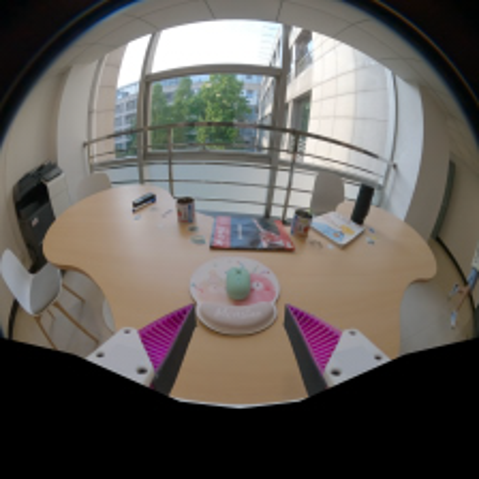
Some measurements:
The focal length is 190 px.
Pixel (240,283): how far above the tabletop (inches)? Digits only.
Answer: 1.7
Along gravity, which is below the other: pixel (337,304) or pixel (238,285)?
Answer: pixel (337,304)
